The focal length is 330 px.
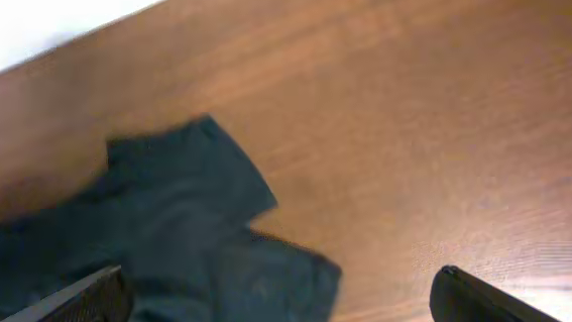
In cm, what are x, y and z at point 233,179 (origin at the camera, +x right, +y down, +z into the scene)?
(-5.6, 1.9, 34.6)

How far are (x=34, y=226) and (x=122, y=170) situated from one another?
0.432ft

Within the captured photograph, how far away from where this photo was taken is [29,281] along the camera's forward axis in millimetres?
371

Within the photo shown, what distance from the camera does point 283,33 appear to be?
14.01 inches

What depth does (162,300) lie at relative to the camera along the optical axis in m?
0.340

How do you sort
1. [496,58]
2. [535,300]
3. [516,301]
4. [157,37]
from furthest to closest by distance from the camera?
[157,37] → [496,58] → [535,300] → [516,301]

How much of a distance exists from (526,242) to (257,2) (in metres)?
0.358

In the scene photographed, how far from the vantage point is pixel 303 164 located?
33.5cm

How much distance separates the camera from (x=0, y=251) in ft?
1.254

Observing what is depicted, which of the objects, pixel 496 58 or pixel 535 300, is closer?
pixel 535 300

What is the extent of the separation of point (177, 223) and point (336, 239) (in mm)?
169

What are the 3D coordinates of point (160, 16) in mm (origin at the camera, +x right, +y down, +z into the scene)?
(-148, -171, 384)

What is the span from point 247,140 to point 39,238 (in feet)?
0.903

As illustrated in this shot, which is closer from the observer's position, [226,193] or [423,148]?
[423,148]

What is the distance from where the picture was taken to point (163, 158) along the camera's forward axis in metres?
0.361

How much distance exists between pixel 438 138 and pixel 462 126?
0.025 meters

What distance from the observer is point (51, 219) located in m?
0.376

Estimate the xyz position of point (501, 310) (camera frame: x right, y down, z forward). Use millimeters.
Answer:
(45, 31, 68)

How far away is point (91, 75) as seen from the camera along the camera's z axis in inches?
15.36

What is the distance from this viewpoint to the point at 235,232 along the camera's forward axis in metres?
0.338

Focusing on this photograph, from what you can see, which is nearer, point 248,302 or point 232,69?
point 248,302

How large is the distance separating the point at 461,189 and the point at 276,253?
18.7 centimetres

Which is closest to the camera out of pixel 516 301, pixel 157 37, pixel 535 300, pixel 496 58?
pixel 516 301
